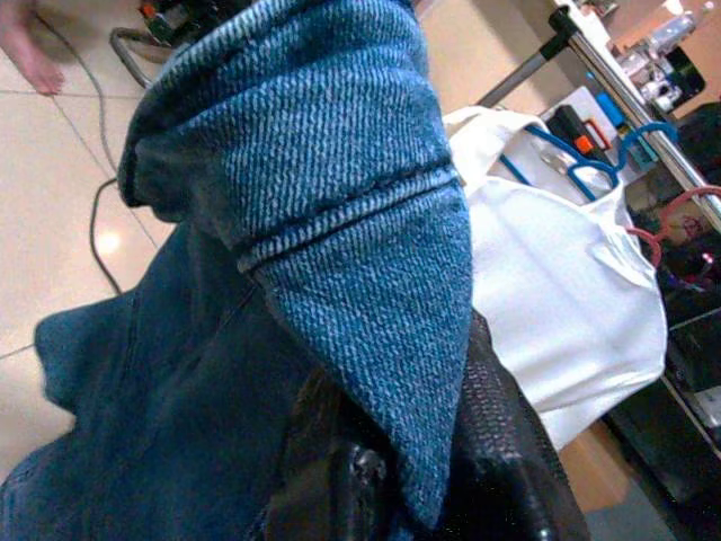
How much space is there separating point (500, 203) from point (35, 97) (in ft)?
3.71

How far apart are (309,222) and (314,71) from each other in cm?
2.2

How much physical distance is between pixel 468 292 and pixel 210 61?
5.1 centimetres

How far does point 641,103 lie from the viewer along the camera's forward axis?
55.1cm

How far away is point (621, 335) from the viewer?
1.856 feet

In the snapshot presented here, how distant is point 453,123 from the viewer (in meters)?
0.56

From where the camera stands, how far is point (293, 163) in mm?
62

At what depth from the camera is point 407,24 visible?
7.2cm

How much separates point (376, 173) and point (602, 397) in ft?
2.15

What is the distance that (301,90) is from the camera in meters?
0.06

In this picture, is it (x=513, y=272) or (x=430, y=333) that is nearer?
(x=430, y=333)

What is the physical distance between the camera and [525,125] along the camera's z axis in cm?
54.6

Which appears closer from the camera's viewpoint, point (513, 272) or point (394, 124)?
point (394, 124)

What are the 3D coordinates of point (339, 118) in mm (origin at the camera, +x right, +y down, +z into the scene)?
(-3, -21, 63)

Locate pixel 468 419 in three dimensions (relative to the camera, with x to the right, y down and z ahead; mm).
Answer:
(14, 21, 60)

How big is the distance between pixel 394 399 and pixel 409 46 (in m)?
0.06

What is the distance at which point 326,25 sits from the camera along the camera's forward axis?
66 mm

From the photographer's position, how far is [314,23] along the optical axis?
0.07 meters

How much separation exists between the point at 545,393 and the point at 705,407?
0.71 metres

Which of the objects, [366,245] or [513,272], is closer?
[366,245]

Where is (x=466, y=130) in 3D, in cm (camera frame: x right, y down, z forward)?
(13.1, -16.7, 55.4)
